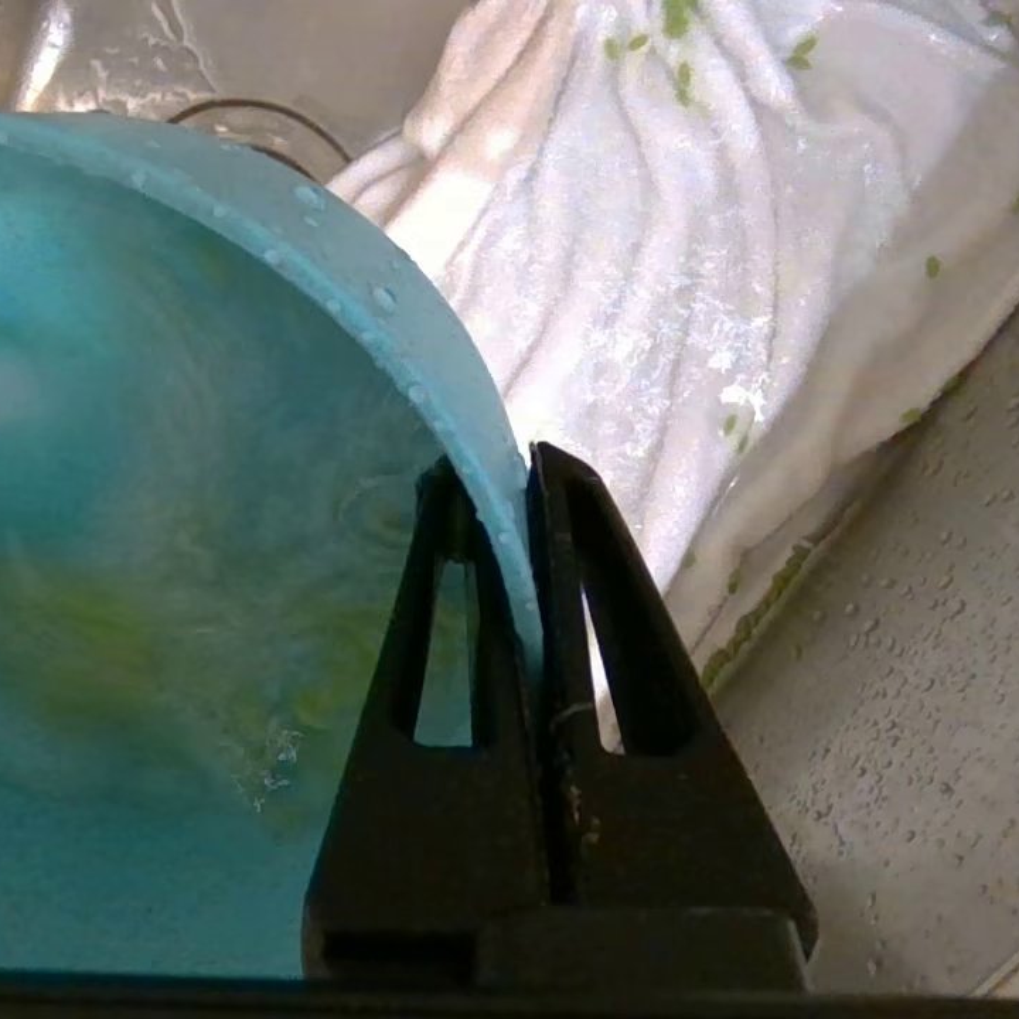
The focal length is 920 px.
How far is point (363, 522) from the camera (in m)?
0.158
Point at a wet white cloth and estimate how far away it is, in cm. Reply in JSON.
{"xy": [735, 200], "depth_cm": 33.3}
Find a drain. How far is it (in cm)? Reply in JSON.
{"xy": [262, 125], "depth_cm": 37.5}
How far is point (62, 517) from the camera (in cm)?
17.2
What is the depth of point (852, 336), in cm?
33.7
